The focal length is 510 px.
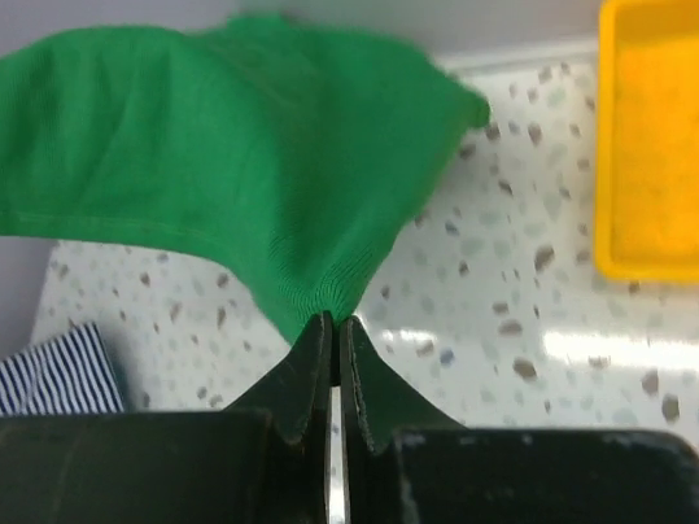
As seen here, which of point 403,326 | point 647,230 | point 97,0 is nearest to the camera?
point 647,230

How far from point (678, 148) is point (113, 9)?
60.1cm

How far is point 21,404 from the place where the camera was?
601 mm

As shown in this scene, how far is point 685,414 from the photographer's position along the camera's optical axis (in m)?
0.400

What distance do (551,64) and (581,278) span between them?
21.6 cm

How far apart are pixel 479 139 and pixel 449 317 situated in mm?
183

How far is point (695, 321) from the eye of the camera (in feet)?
1.347

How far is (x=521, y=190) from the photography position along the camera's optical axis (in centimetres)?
49.1

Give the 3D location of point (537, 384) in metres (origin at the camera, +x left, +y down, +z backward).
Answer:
(-0.165, 0.108, -0.449)

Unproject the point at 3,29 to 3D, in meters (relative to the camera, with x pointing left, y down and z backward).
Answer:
(0.449, -0.302, -0.647)

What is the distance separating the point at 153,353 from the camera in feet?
2.103

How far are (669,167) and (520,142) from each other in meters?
0.130

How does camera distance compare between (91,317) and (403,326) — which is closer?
(403,326)

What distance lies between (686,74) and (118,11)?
0.588 meters

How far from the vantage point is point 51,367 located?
613mm

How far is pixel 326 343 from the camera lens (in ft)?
0.383

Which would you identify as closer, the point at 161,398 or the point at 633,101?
the point at 633,101

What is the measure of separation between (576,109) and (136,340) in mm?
577

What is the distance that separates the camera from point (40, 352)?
0.621 metres

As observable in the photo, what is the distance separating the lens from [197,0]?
53.8 cm

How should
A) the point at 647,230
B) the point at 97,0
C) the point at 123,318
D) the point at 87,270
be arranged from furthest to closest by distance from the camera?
the point at 87,270, the point at 123,318, the point at 97,0, the point at 647,230

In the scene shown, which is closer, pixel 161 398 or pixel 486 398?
pixel 486 398

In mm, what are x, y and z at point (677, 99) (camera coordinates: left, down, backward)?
(-287, -143, -447)
